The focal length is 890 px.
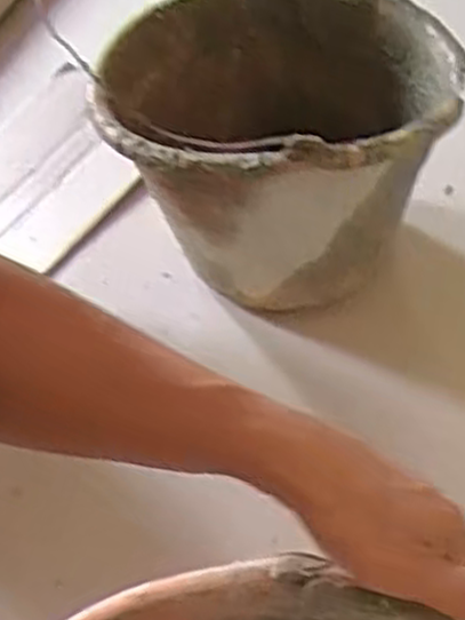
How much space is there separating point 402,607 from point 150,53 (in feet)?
1.77

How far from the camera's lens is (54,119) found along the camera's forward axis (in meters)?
0.99

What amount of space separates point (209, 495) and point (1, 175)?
50.6 cm

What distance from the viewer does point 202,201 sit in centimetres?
68.6

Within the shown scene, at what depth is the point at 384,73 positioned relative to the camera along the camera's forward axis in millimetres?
790

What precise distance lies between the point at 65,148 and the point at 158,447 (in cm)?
63.3

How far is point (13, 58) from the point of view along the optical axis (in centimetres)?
102.8

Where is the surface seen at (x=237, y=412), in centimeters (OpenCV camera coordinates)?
(0.2, 4.5, 39.0)

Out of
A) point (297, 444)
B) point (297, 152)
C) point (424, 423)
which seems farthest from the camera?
point (424, 423)

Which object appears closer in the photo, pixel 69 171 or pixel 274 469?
pixel 274 469

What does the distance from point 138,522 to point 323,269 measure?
0.26 metres

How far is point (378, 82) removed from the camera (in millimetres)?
801

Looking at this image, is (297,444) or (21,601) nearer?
(297,444)

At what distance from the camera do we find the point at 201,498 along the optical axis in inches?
26.07

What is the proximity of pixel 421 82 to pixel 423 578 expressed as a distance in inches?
19.74

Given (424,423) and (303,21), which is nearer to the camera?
(424,423)

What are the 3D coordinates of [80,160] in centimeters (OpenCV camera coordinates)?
(-15.7, -15.5, 95.9)

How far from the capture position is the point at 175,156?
25.18 inches

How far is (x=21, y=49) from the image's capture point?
102.5 centimetres

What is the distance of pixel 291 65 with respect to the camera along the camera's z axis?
84.2 cm

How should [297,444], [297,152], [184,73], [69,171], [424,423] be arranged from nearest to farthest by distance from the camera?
[297,444] < [297,152] < [424,423] < [184,73] < [69,171]

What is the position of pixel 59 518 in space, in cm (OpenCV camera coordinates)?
(-12.9, 15.8, 67.7)

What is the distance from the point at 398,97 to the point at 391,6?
79 millimetres
